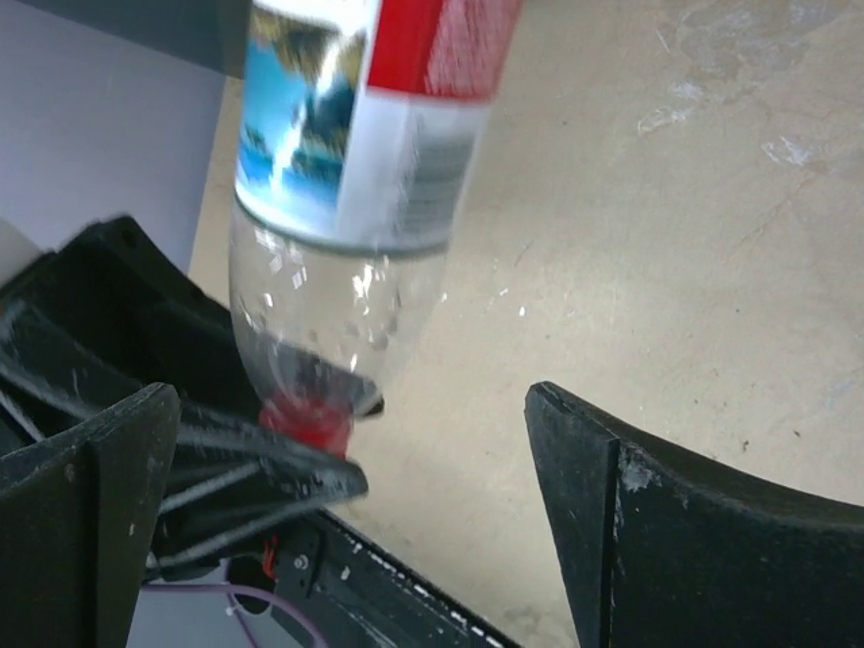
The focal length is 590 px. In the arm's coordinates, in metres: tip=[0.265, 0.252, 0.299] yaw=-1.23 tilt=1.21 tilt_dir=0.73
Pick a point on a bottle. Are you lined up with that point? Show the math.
Bottle: pixel (373, 73)
Going straight down, the gripper lands at: (692, 405)
Offset right in the image: about 0.034 m, after correcting for the viewing angle (in raw pixels, the point is left of the landing spot)
Offset up in the image: about 0.061 m
Image right, in the arm's axes = (cos(yaw), sin(yaw)) = (cos(-1.23), sin(-1.23)) = (0.334, -0.942)
Image up, in the arm's axes = (-sin(yaw), cos(yaw)) = (0.942, 0.334)
Move = offset right * image right + offset up * image up = 0.034 * (0.334, -0.942) + 0.061 * (0.942, 0.334) = (0.069, -0.012) m
Target = tip + move = (0.265, 0.252) + (0.069, -0.012) = (0.334, 0.240) m
Distance to move = sqrt(0.069^2 + (-0.012)^2) = 0.070 m
Lined up (within 0.02 m)? 0.070 >= 0.02, so no
